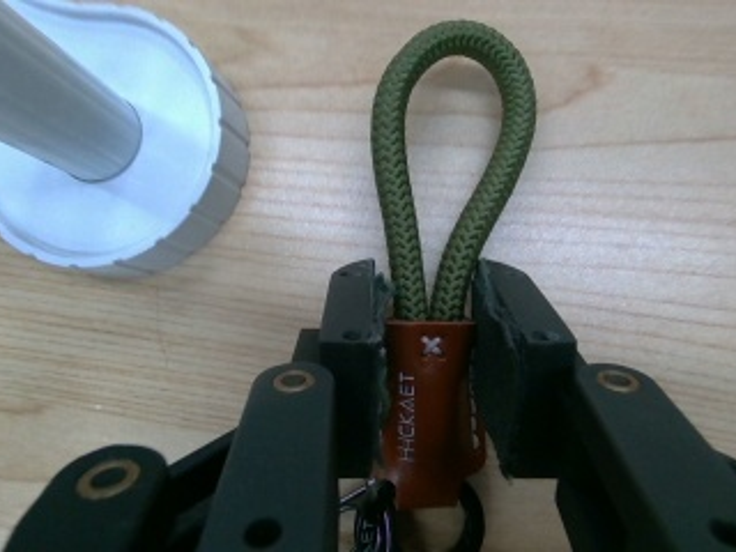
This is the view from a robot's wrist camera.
<question>Next: pixel (x=279, y=88) or the keychain at (x=426, y=389), which is closer to the camera?</question>
<answer>keychain at (x=426, y=389)</answer>
<question>What distance is pixel (x=31, y=458) from the camera at in mm?</question>
<answer>118</answer>
<question>Report the depth value at pixel (x=265, y=479). (Unit: mm)</question>
<answer>53</answer>
<question>Let me know whether pixel (x=353, y=67) is farther from the camera than 94mm. True or false?</question>
<answer>true</answer>
<question>Which is nearer to us in this shot, pixel (x=261, y=210) or pixel (x=502, y=136)?</question>
<answer>pixel (x=502, y=136)</answer>
<question>Give me the depth of pixel (x=72, y=81). (Unit: mm)</question>
<answer>89</answer>
<question>Now find how far the keychain at (x=426, y=389) is from pixel (x=261, y=210). (Unit: mm)</question>
<answer>59</answer>
